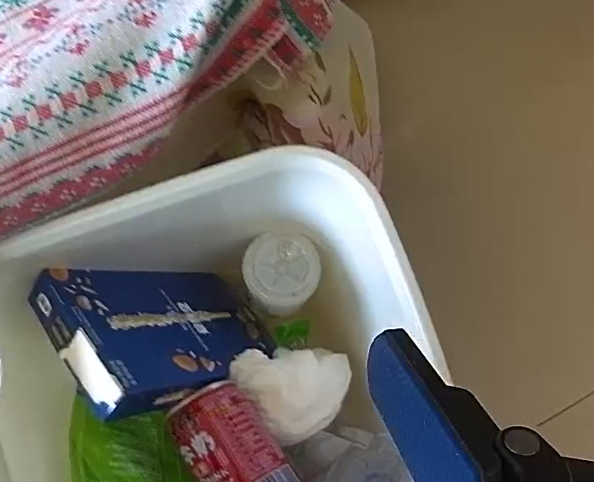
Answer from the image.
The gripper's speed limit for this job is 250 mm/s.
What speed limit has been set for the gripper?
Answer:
The gripper's speed limit is 250 mm/s.
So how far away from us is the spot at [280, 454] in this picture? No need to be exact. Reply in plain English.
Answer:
The spot at [280, 454] sits about 27 cm away.
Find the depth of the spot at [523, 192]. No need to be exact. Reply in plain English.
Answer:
53 cm.
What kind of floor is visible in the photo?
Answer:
It is a smooth tan or beige floor with a thin seam line, like tile.
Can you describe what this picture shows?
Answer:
A white plastic bin holds a dark blue box, a red can, a clear plastic container, a crumpled white wad and some green packaging, with patterned cloth beside it and part of a blue and black gripper at the edge.
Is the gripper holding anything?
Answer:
No, nothing can be seen in the gripper's grasp.
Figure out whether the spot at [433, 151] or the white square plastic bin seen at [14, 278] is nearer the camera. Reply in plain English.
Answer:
The closer one is the white square plastic bin seen at [14, 278].
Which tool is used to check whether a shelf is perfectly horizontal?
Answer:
A spirit level.
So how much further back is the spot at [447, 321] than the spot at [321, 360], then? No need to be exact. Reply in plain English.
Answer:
The spot at [447, 321] is farther by 18 cm.
